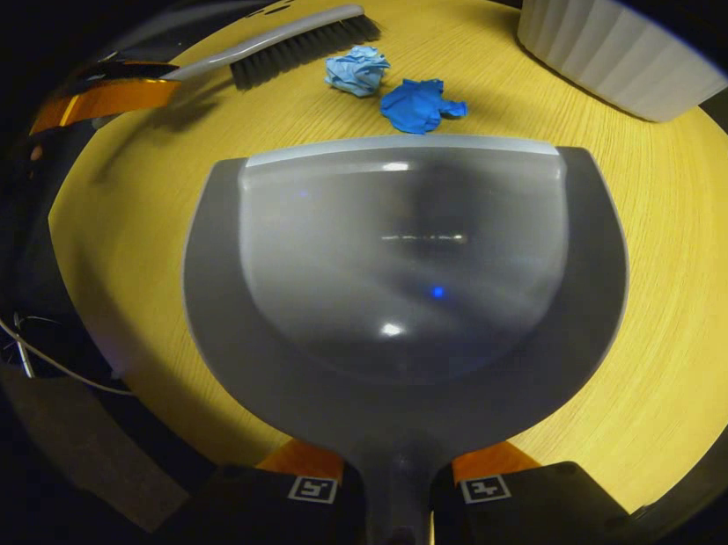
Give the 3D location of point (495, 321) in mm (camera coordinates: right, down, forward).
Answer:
(76, 32, 148)

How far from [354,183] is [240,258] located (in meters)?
0.090

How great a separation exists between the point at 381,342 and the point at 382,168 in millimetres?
119

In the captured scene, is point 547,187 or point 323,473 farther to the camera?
point 547,187

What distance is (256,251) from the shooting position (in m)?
0.172

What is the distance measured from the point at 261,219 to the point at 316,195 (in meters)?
0.040

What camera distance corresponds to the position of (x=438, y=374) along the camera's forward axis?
147 mm

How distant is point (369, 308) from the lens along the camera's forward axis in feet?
0.531

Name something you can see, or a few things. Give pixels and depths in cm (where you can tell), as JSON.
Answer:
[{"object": "trash", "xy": [420, 105]}, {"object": "dustpan", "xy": [401, 279], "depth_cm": 16.2}]

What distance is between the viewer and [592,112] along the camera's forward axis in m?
0.149

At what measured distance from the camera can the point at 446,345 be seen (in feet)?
0.496

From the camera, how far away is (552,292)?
142 millimetres

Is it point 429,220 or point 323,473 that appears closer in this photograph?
point 323,473

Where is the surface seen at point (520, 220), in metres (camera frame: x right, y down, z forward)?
(0.095, -0.038, 0.151)

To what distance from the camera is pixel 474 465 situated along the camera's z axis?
7.1 cm

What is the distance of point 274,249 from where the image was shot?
0.563ft

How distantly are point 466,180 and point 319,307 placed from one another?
4.89 inches
